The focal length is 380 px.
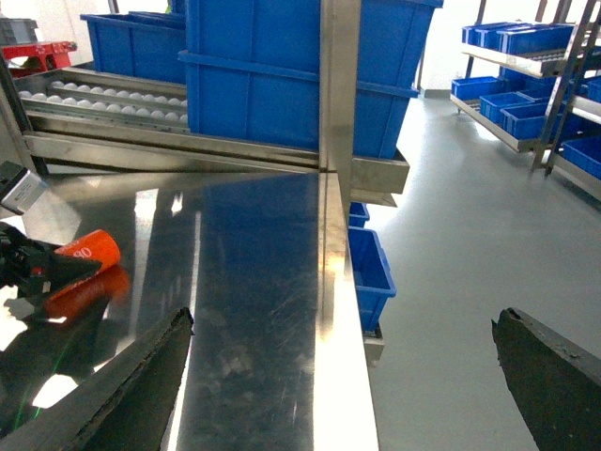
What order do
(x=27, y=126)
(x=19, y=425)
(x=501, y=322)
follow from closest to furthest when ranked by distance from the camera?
(x=501, y=322) → (x=19, y=425) → (x=27, y=126)

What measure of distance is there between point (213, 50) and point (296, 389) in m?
0.664

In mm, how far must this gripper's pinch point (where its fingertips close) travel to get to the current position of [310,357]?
267

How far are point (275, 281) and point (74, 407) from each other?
38.5 centimetres

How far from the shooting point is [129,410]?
0.249 feet

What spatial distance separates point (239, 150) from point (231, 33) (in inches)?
8.69

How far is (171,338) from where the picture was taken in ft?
0.299

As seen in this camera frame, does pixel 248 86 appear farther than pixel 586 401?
Yes

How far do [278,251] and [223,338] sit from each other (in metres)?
0.166

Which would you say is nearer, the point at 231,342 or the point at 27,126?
the point at 231,342

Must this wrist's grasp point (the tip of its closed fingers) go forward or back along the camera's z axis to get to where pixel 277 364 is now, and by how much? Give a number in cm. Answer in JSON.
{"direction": "forward", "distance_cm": 24.3}

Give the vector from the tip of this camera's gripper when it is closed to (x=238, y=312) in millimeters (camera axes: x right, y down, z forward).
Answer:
(-82, 61, 304)

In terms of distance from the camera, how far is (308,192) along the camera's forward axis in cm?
67.9

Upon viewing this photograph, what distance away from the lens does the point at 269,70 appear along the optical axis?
732 mm

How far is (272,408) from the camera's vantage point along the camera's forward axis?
305 millimetres

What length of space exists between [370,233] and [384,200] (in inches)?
18.97

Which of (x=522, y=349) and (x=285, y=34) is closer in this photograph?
(x=522, y=349)

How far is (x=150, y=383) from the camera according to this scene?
8.3cm

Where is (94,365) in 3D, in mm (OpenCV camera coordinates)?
(-194, 120, 342)

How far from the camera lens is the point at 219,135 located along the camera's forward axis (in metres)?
0.818

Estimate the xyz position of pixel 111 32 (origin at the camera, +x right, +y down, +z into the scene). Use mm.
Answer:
(-583, -602, 1113)

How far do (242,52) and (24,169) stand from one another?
1.625ft

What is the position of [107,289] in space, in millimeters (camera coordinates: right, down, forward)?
(-232, 65, 436)

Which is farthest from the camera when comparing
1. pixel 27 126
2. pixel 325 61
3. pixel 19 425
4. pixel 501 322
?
pixel 27 126

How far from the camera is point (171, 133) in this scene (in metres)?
0.764

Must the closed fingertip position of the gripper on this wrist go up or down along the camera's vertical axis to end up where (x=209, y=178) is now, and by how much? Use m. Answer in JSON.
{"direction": "up", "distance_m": 0.129}

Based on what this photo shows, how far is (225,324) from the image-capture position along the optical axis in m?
0.387
